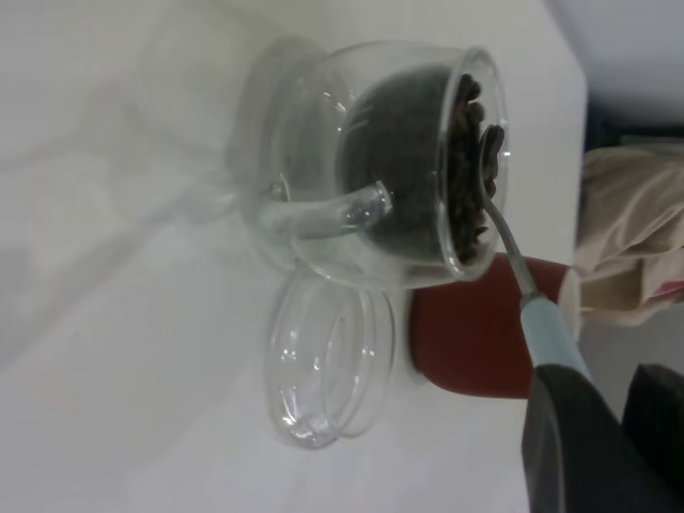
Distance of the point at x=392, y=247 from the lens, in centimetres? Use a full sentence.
The distance from the camera to the point at x=392, y=247 is 24 cm.
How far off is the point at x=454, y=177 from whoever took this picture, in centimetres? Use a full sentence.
The estimated depth of the point at x=454, y=177 from the camera is 23 cm.
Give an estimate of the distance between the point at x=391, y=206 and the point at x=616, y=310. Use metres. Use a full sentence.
Between the point at x=391, y=206 and the point at x=616, y=310, the distance is 1.00 m.
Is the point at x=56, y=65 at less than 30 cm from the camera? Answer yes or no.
Yes
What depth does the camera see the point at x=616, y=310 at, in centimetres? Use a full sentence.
From the lens, the point at x=616, y=310 is about 112 cm away.
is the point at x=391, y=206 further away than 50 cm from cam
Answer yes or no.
No
